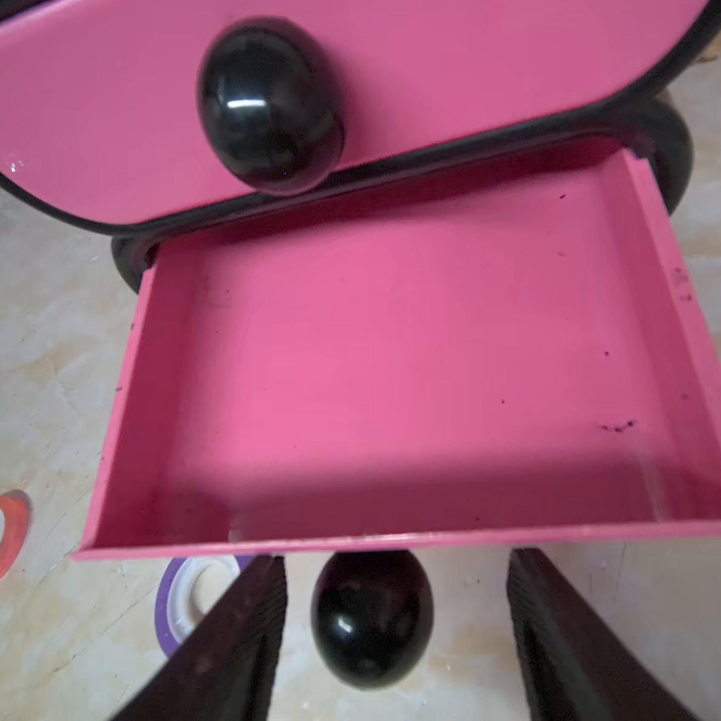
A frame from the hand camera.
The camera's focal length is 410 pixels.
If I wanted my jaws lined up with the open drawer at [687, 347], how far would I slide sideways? Right by 7.0 centimeters.
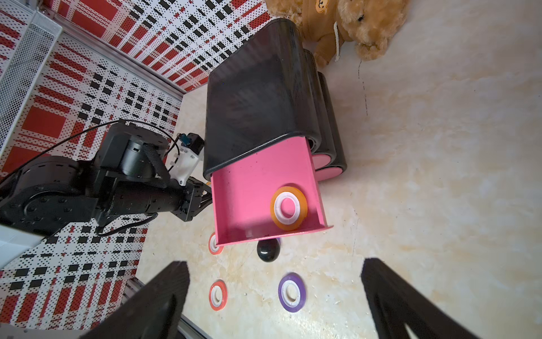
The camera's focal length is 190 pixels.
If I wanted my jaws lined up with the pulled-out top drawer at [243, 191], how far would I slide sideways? Left by 5.0 centimeters.
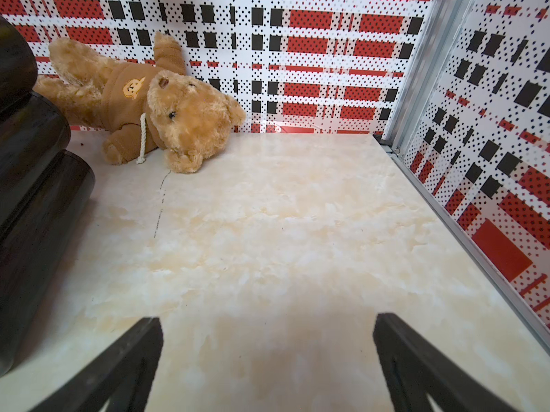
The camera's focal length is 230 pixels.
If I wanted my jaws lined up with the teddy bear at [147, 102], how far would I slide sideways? Left by 16.7 centimeters.
